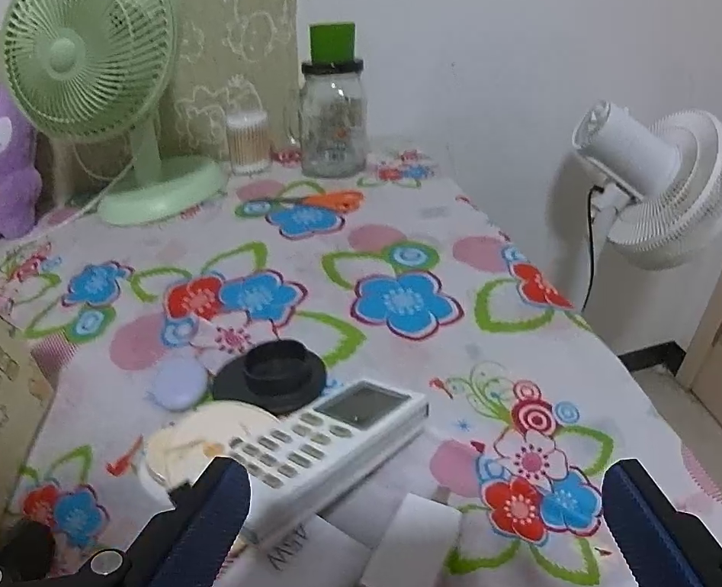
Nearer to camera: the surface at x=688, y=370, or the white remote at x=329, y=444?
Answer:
the white remote at x=329, y=444
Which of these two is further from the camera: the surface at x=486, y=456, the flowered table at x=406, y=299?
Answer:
the flowered table at x=406, y=299
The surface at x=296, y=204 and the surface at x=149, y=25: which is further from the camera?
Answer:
the surface at x=296, y=204
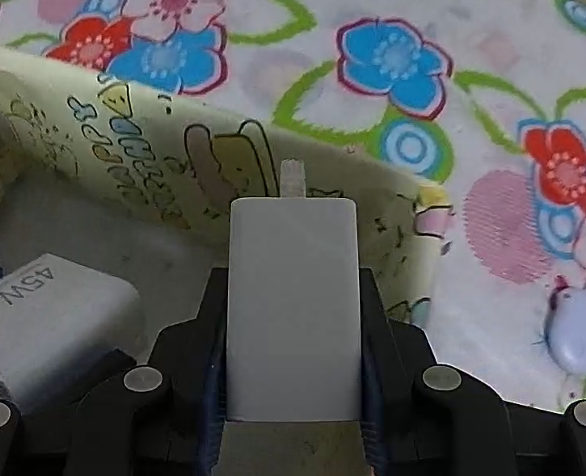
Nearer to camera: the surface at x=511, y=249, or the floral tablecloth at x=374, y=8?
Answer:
the surface at x=511, y=249
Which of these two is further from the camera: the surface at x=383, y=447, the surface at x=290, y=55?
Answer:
the surface at x=290, y=55
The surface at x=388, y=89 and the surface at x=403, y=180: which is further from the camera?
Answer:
the surface at x=388, y=89
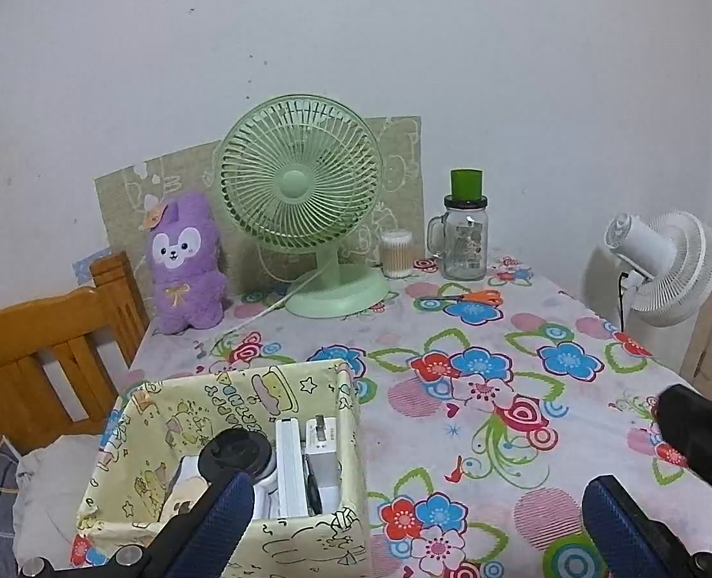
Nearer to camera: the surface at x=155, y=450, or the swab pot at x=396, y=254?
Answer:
the surface at x=155, y=450
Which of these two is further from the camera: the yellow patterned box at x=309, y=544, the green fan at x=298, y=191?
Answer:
the green fan
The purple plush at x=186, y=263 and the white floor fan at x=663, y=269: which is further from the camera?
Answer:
the white floor fan
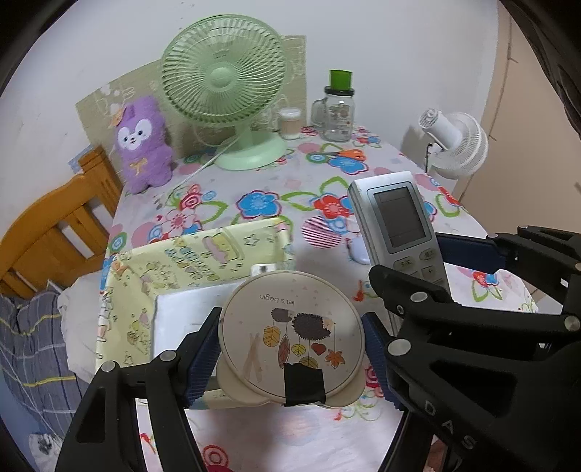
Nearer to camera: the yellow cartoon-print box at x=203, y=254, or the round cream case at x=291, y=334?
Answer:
the round cream case
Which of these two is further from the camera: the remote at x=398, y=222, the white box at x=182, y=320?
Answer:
the white box
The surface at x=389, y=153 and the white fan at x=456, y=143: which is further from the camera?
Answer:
the white fan at x=456, y=143
